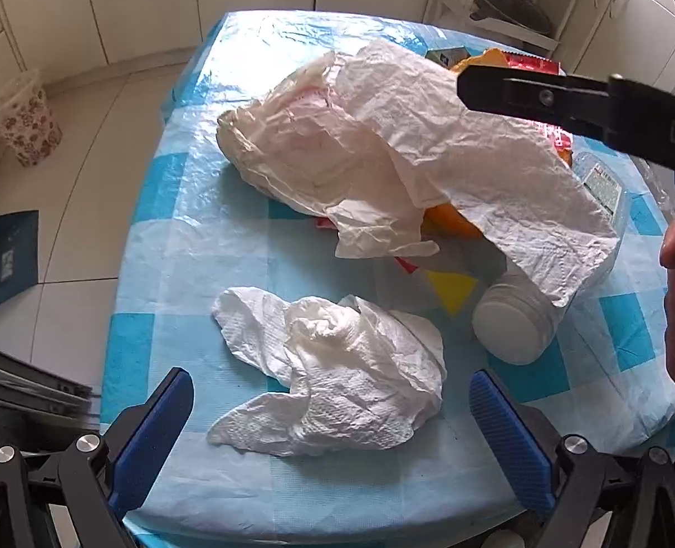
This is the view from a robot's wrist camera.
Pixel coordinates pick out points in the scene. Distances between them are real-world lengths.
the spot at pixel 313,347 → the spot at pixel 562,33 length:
120.3 centimetres
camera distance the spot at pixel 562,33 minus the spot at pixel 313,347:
56.0 centimetres
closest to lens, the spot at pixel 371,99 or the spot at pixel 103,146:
the spot at pixel 371,99
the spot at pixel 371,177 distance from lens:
16.8 centimetres
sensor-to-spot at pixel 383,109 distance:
15.3 centimetres
